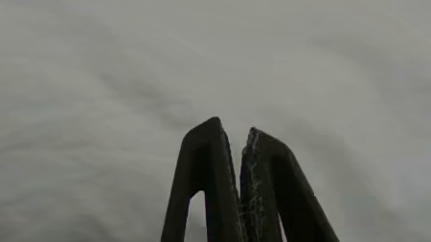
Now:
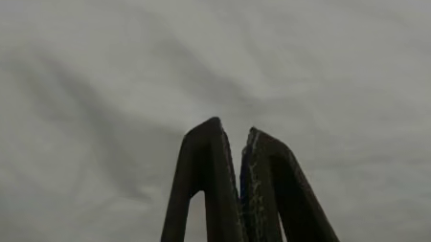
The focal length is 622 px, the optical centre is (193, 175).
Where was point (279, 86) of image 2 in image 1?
out of view
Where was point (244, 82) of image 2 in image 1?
out of view
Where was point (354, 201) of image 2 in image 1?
[8, 190]
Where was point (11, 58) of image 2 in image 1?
out of view
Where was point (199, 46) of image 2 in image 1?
out of view
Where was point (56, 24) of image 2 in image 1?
out of view
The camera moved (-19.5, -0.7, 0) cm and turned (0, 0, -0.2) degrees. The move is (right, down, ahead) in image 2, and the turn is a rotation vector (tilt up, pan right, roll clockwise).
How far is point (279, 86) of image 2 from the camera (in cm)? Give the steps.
In image 1: out of view, so can't triangulate
Estimated depth ≈ 34.9 cm
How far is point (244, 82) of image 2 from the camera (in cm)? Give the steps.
In image 1: out of view, so can't triangulate
Estimated depth ≈ 35.0 cm
